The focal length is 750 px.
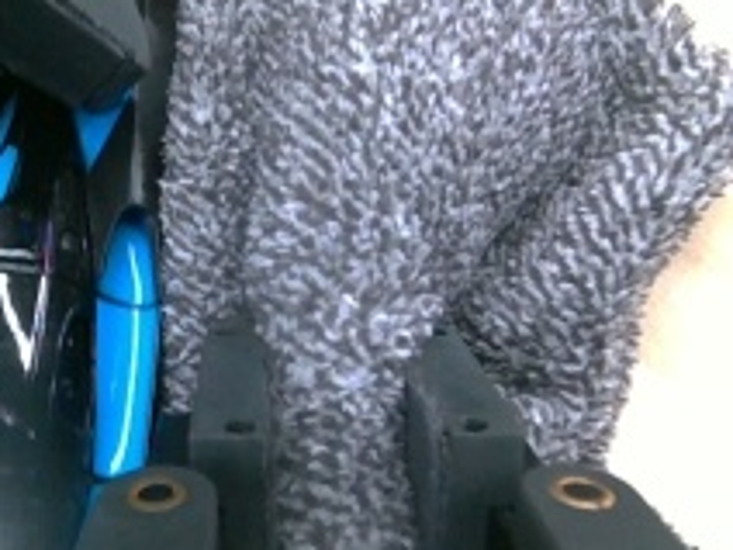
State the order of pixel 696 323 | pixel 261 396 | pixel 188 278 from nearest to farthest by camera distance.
1. pixel 261 396
2. pixel 188 278
3. pixel 696 323

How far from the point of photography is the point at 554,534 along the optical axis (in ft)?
0.203

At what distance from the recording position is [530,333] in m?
0.092

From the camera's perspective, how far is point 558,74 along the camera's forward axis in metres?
0.095

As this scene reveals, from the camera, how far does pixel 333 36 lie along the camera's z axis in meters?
0.089

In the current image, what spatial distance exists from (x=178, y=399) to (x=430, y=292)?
0.034 metres

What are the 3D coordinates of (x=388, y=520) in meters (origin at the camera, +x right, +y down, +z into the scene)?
(0.002, 0.025, 0.075)

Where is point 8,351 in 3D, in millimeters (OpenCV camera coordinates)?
(-46, 10, 90)

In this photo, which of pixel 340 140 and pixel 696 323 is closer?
pixel 340 140

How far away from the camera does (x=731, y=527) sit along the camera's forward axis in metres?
0.124

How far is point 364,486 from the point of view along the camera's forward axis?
7.6 cm

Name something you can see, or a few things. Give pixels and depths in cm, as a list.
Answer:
- cloth [430, 143]: 8.7 cm

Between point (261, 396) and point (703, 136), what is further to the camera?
point (703, 136)

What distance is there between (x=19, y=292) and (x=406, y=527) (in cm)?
5.7

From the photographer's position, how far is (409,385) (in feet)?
0.259

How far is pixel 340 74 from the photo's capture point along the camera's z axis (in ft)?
0.289
